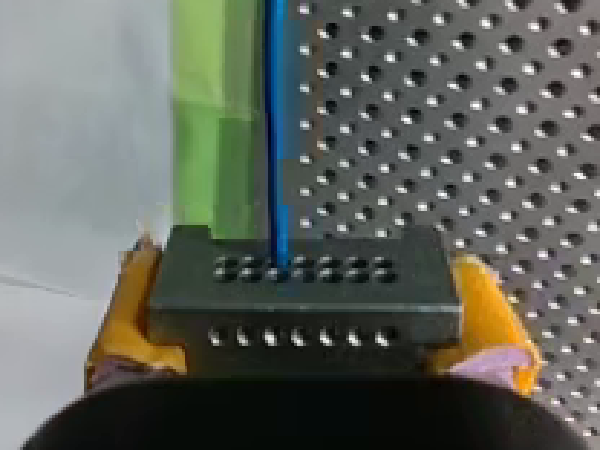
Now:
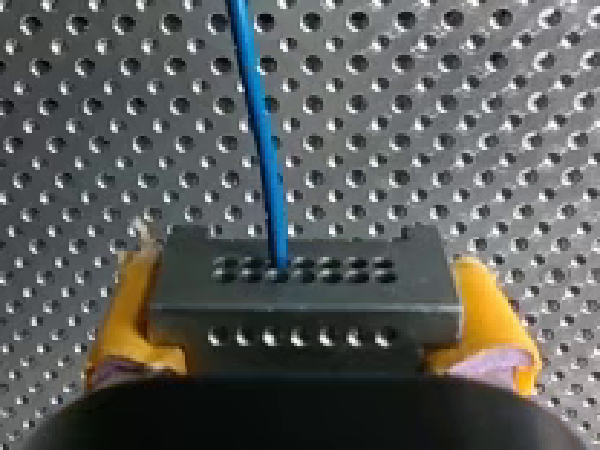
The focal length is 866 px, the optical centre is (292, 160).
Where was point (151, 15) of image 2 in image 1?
out of view
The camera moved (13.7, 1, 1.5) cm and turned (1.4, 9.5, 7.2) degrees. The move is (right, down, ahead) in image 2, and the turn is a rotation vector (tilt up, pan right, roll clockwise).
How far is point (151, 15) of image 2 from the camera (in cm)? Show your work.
Same point in image 1: out of view, so can't triangulate
Depth by eye ~ 37.0 cm
